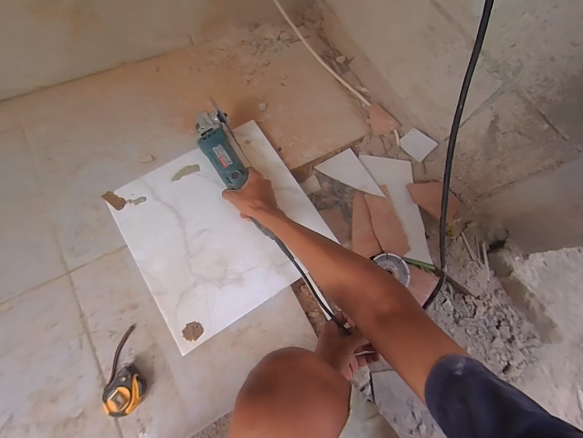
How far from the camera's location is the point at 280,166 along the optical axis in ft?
2.073

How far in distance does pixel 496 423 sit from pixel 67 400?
0.675m

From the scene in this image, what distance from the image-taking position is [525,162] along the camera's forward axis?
0.487 meters

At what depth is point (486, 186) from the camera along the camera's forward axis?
57.0 cm

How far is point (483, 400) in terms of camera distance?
0.198 metres

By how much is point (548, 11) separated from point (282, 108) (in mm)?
524

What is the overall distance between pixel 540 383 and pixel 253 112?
95.5 centimetres

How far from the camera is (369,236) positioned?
63.6 cm

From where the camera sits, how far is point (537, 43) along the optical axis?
1.303 feet

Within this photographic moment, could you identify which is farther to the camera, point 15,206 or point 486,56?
point 15,206

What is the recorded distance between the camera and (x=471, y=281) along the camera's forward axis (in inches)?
23.08

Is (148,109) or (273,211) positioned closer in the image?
(273,211)

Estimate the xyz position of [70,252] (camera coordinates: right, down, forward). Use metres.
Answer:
(-0.484, 0.073, 0.561)

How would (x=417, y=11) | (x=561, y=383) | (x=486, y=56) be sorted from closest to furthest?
(x=486, y=56) → (x=417, y=11) → (x=561, y=383)

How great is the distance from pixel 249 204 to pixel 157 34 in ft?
1.775

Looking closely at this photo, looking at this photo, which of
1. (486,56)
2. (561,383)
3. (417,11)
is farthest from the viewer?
(561,383)

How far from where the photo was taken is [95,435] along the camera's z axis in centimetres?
47.7

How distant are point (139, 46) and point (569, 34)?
2.911 feet

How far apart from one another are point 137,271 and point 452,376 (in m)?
0.583

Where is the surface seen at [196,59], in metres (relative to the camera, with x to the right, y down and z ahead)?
(-0.279, -0.470, 0.752)

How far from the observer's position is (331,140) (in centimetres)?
69.9

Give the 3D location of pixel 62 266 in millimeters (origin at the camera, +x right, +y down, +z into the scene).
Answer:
(-493, 103, 550)

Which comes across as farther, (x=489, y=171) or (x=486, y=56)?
(x=489, y=171)
